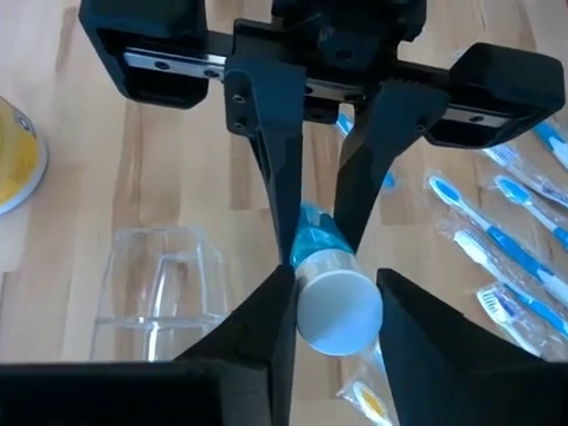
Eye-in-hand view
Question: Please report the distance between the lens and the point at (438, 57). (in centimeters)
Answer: Measured from the camera, the point at (438, 57) is 37.6 centimeters away.

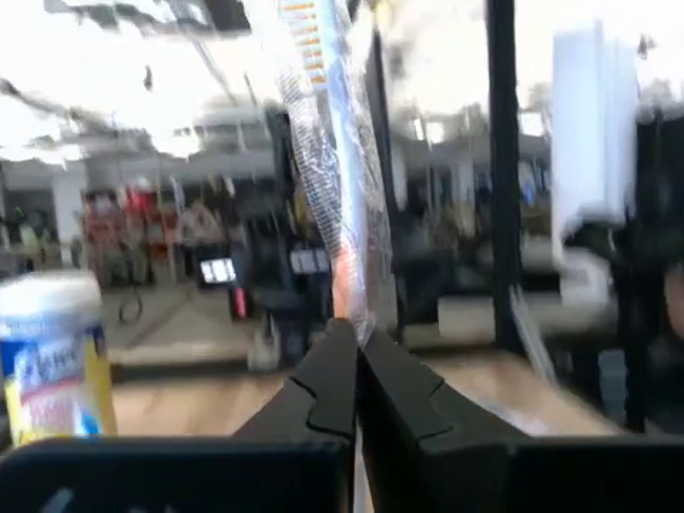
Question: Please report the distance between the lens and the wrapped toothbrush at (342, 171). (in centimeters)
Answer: Measured from the camera, the wrapped toothbrush at (342, 171) is 12.0 centimeters away.

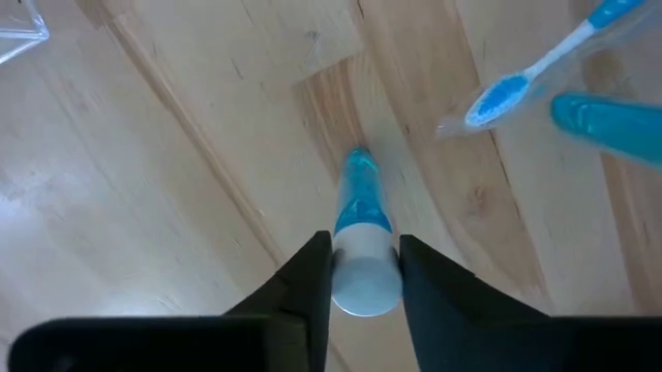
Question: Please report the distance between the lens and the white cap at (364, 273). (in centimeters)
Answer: Measured from the camera, the white cap at (364, 273) is 9.2 centimeters away.

